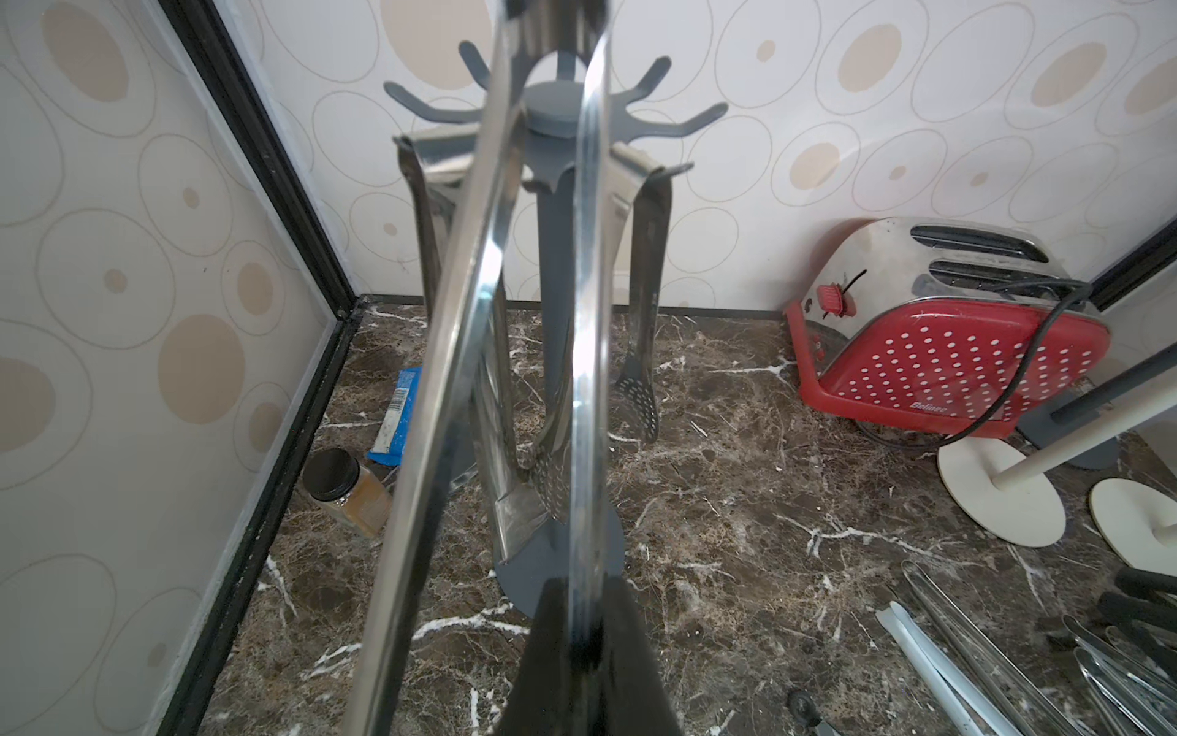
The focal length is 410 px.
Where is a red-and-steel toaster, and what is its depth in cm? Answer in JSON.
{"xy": [909, 343], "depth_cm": 44.3}
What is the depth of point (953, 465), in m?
0.520
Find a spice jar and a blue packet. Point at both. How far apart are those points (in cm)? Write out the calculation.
Spice jar: at (341, 484), depth ≈ 36.0 cm
Blue packet: at (386, 451), depth ≈ 47.4 cm
Offset in the image plane ≈ 1.6 cm
Depth offset = 47.4 - 36.0 = 11.4 cm
Distance = √(offset in the image plane² + depth offset²) = √(1.6² + 11.4²) = 11.5 cm
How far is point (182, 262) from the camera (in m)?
0.396
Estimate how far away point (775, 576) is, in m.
0.435
